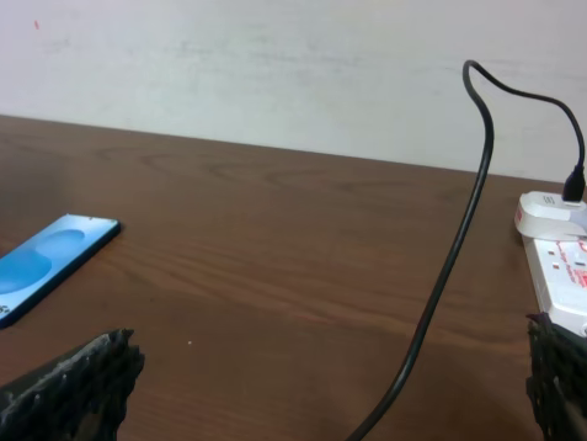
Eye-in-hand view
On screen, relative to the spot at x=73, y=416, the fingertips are higher.
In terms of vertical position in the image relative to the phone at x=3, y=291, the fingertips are further down.
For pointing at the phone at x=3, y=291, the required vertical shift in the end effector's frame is down.
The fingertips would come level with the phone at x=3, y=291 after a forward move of 209 millimeters.
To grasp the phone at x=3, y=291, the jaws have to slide left.
